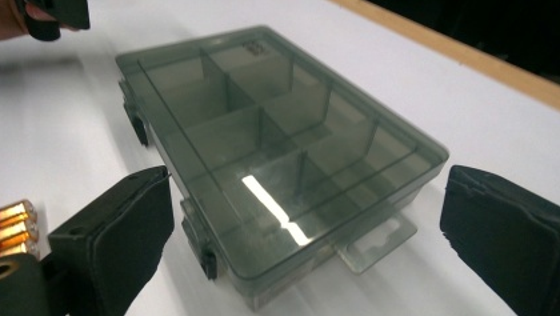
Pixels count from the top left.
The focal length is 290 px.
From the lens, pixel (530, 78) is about 347 millimeters away.
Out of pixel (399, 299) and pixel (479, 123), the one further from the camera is pixel (479, 123).
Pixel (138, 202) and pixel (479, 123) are 286 millimeters apart.
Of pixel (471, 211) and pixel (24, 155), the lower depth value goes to pixel (471, 211).
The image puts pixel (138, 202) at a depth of 71 millimeters.
